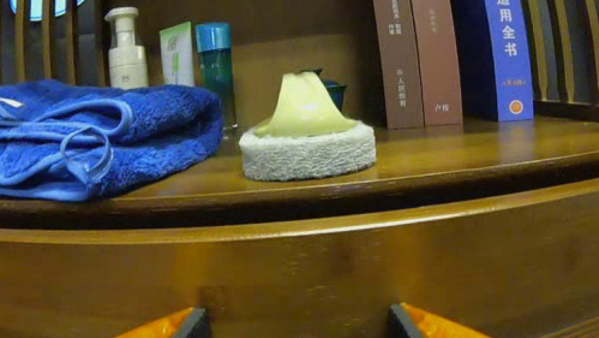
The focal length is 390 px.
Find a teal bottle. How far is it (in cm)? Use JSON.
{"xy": [216, 63], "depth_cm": 40.8}
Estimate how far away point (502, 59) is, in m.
0.33
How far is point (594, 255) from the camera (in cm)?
13.8
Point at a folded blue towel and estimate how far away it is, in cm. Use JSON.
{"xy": [75, 141], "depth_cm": 19.1}
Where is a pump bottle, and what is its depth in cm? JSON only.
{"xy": [125, 52], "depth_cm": 40.0}
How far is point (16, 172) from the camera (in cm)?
17.8
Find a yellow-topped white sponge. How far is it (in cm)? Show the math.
Position in the image: (305, 137)
Opposite edges: (250, 129), (364, 123)
Apparent span = √((364 - 250)² + (129 - 123)²) = 114 px
Real span ≈ 6.0 cm
Distance from the camera = focal length · real span / apparent span = 390 · 6.0 / 114 = 20.5 cm
